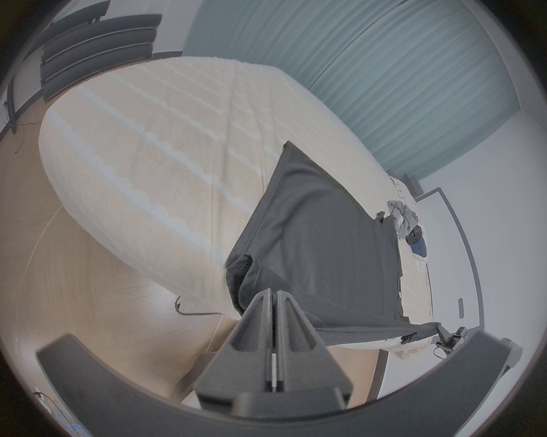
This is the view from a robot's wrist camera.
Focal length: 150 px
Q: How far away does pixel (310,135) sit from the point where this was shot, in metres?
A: 0.45
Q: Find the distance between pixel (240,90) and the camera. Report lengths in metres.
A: 0.34
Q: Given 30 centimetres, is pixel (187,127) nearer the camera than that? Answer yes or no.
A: Yes.
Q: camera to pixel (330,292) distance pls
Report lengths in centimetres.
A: 22
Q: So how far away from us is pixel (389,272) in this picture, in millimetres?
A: 379
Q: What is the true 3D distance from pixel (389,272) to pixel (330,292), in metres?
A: 0.33
